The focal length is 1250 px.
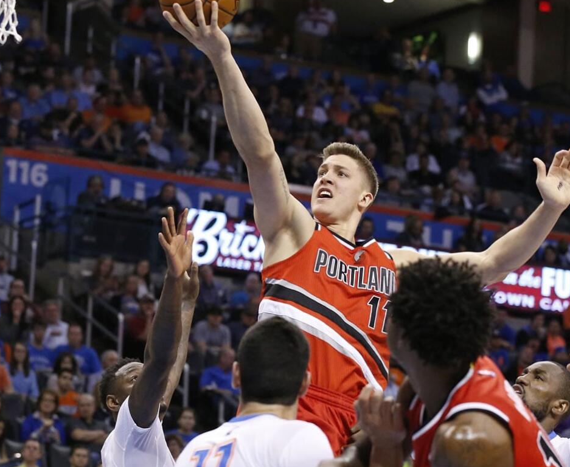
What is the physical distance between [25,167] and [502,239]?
12.0m

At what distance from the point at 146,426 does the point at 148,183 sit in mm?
13106

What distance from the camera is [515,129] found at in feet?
79.7

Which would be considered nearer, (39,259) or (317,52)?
(39,259)

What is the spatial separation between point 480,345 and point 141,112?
16.1 meters

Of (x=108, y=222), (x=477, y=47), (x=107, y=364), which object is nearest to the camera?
(x=107, y=364)

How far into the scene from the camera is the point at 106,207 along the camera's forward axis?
16.7m

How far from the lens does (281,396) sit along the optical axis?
3.99 m

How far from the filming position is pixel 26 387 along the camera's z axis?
1318 centimetres

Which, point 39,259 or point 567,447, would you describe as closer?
point 567,447

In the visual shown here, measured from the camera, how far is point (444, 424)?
3744 mm

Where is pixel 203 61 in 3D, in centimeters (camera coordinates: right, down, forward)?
(-143, -302, 2191)

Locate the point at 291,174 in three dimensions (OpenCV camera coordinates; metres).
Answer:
(0.09, -0.90, 18.86)

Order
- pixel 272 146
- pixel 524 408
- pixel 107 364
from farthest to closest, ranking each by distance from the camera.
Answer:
pixel 107 364, pixel 272 146, pixel 524 408

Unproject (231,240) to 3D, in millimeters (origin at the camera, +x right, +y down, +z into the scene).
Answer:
(-745, 98, 17358)

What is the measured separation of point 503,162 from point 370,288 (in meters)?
17.3

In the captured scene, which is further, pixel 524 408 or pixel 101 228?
pixel 101 228

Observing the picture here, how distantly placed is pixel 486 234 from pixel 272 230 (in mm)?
14511

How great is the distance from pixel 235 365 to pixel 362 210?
7.48ft

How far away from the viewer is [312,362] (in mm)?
5582

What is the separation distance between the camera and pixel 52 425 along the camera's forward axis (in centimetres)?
1241

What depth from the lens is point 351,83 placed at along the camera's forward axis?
2438 cm

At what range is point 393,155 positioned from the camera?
21.5 metres
